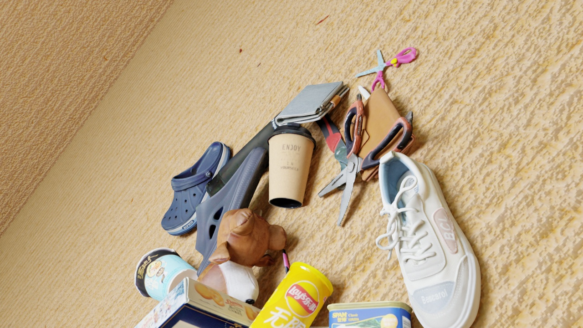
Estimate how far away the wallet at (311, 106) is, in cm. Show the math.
Opposite edges: (274, 124), (349, 88)
Real size across the view ≈ 16.0 cm
Size in pixels = √((349 - 274)² + (124 - 88)²) = 83 px
Focal length ≈ 420 px
Distance = focal length · real size / size in pixels = 420 · 16.0 / 83 = 81.0 cm
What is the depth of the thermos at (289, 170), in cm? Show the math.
Opposite edges: (291, 123), (291, 208)
Real size across the view ≈ 15.7 cm
Size in pixels = 208 - 123 = 85 px
Distance = focal length · real size / size in pixels = 420 · 15.7 / 85 = 77.6 cm
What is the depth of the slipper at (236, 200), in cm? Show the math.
Opposite edges: (265, 149), (199, 276)
Real size across the view ≈ 27.2 cm
Size in pixels = √((265 - 199)² + (276 - 149)²) = 143 px
Distance = focal length · real size / size in pixels = 420 · 27.2 / 143 = 79.9 cm
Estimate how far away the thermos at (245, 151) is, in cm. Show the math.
Opposite edges: (207, 193), (279, 126)
Real size across the view ≈ 20.8 cm
Size in pixels = √((279 - 207)² + (193 - 126)²) = 98 px
Distance = focal length · real size / size in pixels = 420 · 20.8 / 98 = 89.1 cm
